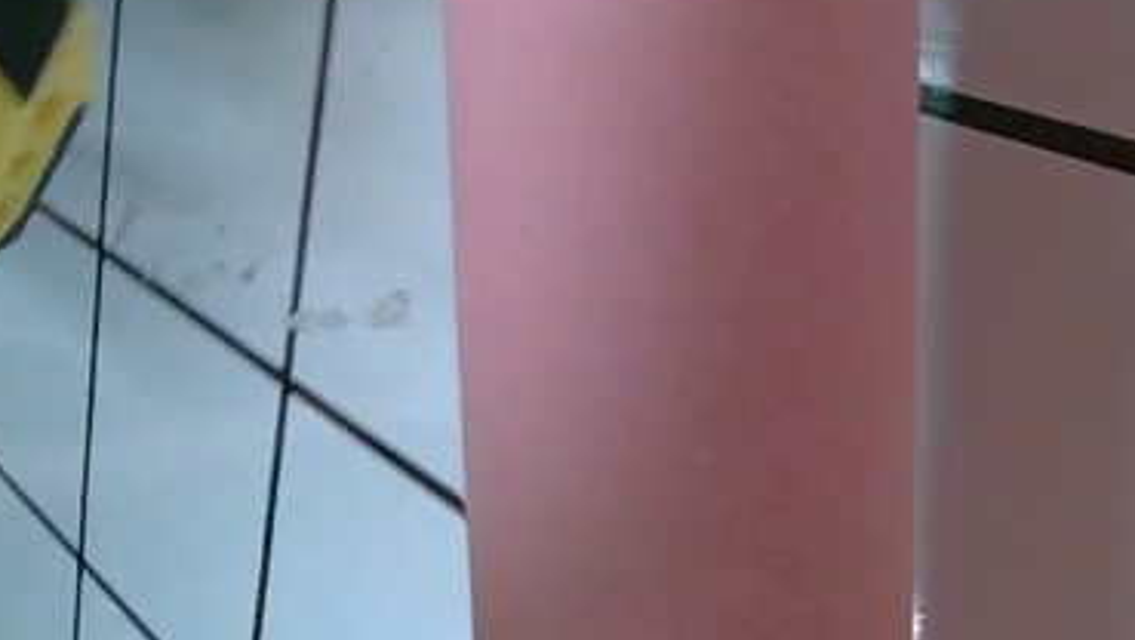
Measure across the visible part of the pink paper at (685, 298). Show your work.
Physical size ≈ 2.5 cm
Opposite edges: (462, 298), (915, 298)
Size in the image = 915 − 462 = 453 px
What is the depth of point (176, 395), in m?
0.32
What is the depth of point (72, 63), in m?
0.20
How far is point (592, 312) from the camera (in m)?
0.06
